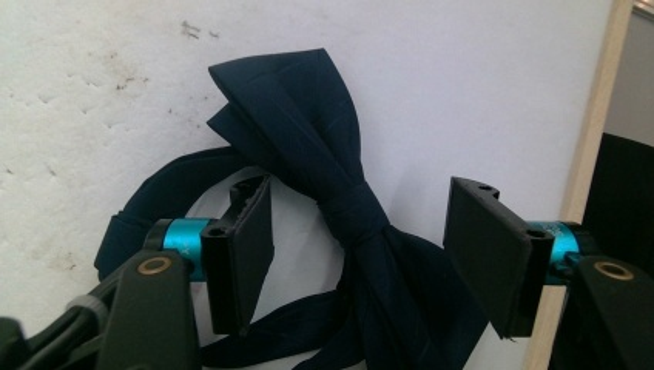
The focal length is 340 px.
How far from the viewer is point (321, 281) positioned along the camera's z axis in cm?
11.7

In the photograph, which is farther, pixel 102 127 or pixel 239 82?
pixel 102 127

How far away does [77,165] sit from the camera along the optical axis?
0.393 ft

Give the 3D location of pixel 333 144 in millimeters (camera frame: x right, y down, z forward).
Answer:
(2, -12, 96)

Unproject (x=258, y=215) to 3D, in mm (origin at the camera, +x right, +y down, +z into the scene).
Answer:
(-17, 8, 84)

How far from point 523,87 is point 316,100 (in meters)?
0.10

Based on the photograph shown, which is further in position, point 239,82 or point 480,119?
point 480,119

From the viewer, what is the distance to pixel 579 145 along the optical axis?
0.449ft

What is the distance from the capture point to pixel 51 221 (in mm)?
115

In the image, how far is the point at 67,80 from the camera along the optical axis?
0.414ft

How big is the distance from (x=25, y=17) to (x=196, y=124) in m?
0.08

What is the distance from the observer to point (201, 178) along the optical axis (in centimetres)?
9.5

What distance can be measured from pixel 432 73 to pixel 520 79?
0.126 ft

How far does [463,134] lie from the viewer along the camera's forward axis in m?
0.13

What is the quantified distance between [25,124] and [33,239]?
4.3 centimetres

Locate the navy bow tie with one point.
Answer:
(340,208)

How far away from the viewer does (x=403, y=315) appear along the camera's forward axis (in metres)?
0.08

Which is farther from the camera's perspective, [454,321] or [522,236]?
[454,321]
